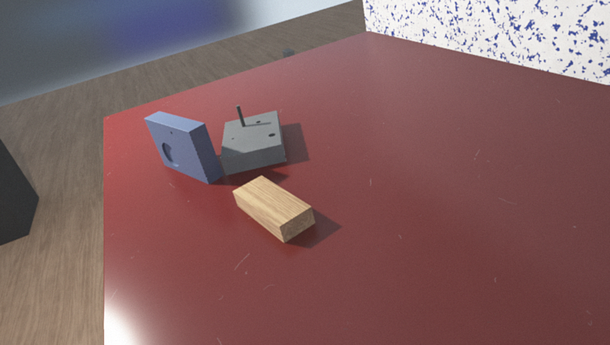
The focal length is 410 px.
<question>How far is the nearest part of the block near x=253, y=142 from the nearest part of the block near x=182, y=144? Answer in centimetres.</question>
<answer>Approximately 0.4 cm</answer>
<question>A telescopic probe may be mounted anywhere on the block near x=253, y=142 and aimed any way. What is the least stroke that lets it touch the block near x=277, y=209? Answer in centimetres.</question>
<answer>Approximately 7.4 cm</answer>
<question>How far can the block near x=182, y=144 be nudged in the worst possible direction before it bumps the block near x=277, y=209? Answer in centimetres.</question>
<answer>Approximately 9.6 cm</answer>
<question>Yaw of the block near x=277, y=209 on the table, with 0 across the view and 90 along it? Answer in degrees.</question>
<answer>Approximately 53°</answer>
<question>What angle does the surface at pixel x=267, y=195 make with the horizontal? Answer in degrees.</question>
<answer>Approximately 0°</answer>
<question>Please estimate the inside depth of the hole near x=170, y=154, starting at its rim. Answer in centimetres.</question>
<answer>Approximately 0.5 cm</answer>
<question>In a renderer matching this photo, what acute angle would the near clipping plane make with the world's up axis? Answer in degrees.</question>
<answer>Approximately 31°</answer>
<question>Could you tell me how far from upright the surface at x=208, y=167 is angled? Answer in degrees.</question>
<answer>Approximately 0°</answer>
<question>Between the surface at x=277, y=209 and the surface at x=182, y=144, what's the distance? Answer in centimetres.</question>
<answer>Approximately 22.9 cm</answer>
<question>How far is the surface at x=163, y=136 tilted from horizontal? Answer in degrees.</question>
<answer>Approximately 90°</answer>
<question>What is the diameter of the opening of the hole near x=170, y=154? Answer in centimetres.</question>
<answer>Approximately 4.7 cm</answer>
